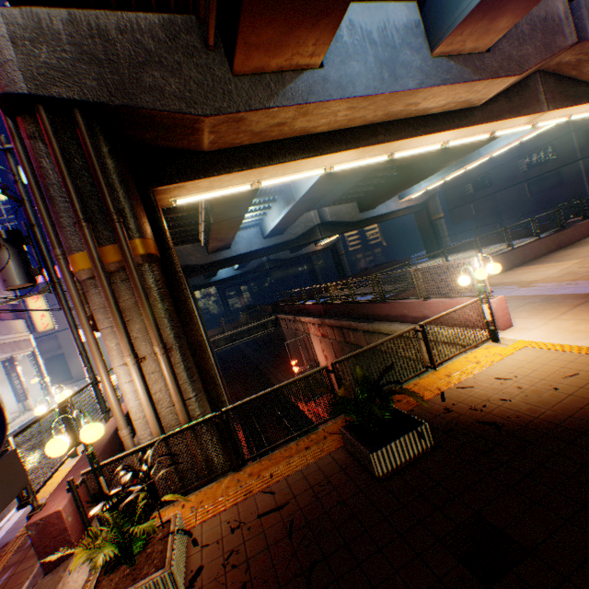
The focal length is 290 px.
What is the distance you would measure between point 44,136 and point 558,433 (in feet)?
32.3

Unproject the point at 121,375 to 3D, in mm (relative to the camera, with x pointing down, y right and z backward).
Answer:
(1612, -3472, -5895)

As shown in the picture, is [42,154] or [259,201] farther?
[259,201]

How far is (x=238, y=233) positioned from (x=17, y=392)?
20967 mm

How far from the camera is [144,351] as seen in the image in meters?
6.02

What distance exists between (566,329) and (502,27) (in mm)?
7816

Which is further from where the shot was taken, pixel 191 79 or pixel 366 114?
pixel 366 114

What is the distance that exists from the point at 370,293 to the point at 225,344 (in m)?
16.7

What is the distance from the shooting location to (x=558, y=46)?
30.6 feet

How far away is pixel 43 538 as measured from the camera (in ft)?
15.4

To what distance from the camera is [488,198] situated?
40.3 metres

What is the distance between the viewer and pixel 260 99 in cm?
631

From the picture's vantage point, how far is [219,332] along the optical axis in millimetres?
31406

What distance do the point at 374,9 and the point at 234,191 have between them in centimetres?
569

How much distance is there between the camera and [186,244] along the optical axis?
28156 millimetres

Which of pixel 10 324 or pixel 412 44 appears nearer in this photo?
pixel 412 44

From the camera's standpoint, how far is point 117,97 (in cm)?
547

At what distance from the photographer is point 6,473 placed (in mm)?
2068

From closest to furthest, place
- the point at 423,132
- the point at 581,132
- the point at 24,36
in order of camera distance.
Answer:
the point at 24,36 → the point at 423,132 → the point at 581,132

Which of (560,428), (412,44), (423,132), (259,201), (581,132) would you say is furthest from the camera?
(581,132)

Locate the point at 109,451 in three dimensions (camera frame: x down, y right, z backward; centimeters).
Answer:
(376, -442, -705)

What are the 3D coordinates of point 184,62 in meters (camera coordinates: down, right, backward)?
(-4.63, -2.19, -5.86)

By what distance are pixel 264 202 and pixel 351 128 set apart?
1373 centimetres
